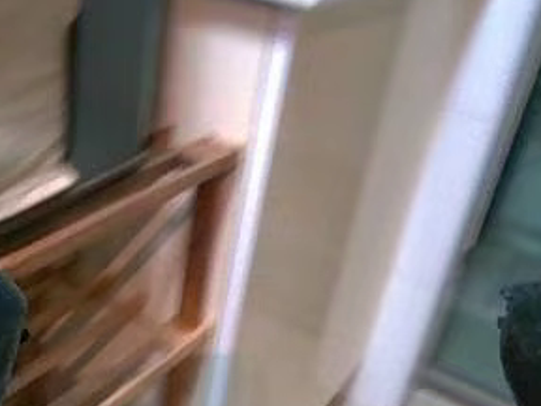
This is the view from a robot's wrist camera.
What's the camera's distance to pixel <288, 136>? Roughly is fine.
67cm

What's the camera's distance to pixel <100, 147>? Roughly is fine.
50cm

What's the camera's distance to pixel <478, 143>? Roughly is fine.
108cm

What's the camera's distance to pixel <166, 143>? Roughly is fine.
64cm

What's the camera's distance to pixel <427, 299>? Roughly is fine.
118cm

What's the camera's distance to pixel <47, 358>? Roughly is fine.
59cm

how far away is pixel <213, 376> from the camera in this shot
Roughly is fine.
76cm

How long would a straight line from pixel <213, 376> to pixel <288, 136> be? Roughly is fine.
26cm

